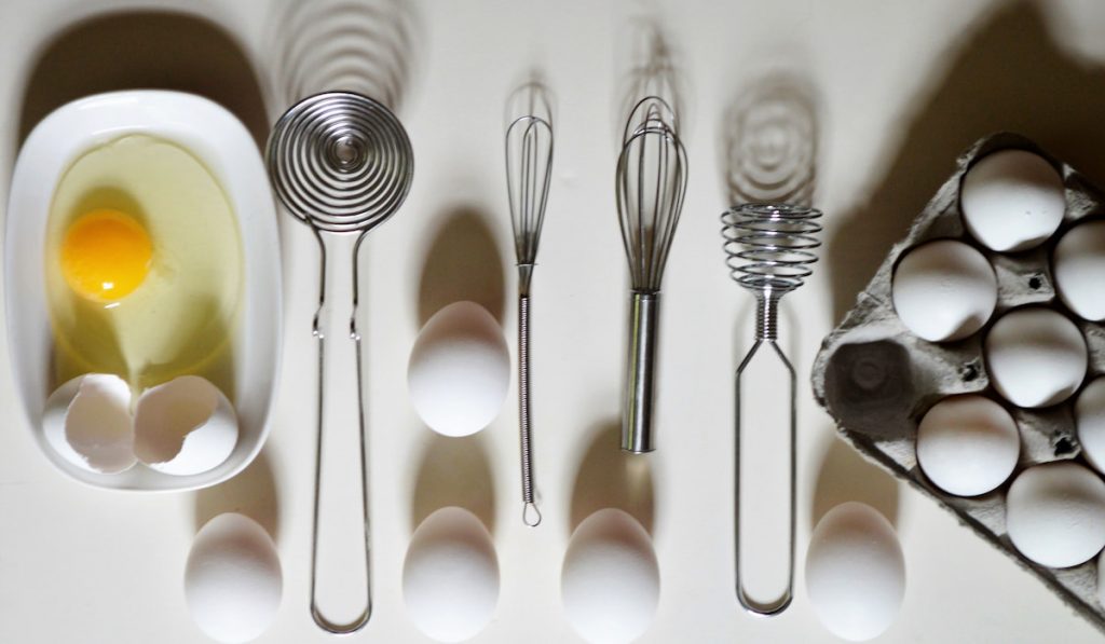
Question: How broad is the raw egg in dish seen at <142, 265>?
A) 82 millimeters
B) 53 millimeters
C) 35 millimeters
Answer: A) 82 millimeters

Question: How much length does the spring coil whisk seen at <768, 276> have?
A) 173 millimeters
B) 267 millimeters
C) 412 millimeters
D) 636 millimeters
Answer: A) 173 millimeters

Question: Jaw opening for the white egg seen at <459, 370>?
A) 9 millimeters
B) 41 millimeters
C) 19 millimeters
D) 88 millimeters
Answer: B) 41 millimeters

